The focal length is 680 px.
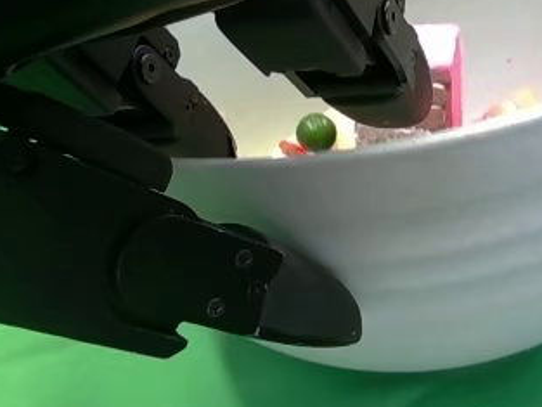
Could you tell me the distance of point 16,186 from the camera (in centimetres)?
9.7

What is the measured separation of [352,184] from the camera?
132mm

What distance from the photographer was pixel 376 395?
0.20 metres

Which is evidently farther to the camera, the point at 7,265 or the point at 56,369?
the point at 56,369

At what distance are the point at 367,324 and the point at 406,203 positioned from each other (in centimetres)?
4.0

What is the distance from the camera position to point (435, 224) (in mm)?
133

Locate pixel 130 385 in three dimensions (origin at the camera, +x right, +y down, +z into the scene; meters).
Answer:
(-0.046, 0.060, 0.231)

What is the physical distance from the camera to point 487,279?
0.14 m

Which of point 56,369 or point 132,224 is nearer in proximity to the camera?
point 132,224

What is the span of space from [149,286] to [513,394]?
0.396ft

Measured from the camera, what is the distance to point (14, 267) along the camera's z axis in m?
0.10

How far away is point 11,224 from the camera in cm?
9.7

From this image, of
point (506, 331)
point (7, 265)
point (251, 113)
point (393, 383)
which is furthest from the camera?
point (251, 113)

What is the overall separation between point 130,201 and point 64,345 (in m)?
0.17

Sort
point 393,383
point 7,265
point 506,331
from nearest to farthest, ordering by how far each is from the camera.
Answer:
point 7,265 → point 506,331 → point 393,383

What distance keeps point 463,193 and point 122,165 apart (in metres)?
0.06

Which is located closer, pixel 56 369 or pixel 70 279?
pixel 70 279

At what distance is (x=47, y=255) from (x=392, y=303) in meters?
0.08

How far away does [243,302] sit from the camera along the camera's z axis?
0.404ft

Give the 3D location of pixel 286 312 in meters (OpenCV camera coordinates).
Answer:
(0.003, 0.021, 0.131)

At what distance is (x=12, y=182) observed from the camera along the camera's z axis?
0.10 meters

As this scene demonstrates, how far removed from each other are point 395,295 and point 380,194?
1.16 inches

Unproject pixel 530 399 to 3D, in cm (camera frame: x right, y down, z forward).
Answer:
(7.0, 5.3, 18.4)
